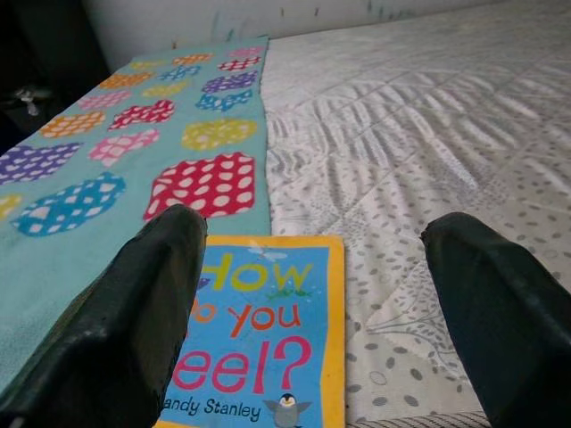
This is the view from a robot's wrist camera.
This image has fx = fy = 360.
Looking at the spot at (x=115, y=92) and the spot at (x=54, y=299), the camera sits closer to the spot at (x=54, y=299).
The depth of the spot at (x=194, y=86) is 0.902 m.
Looking at the spot at (x=315, y=234) and the spot at (x=138, y=210), what sits nearer the lens is the spot at (x=315, y=234).
The estimated depth of the spot at (x=558, y=135) from the camera is 0.445 m.
Seen from the camera, the spot at (x=345, y=53) lies at a depth of 0.988 m.
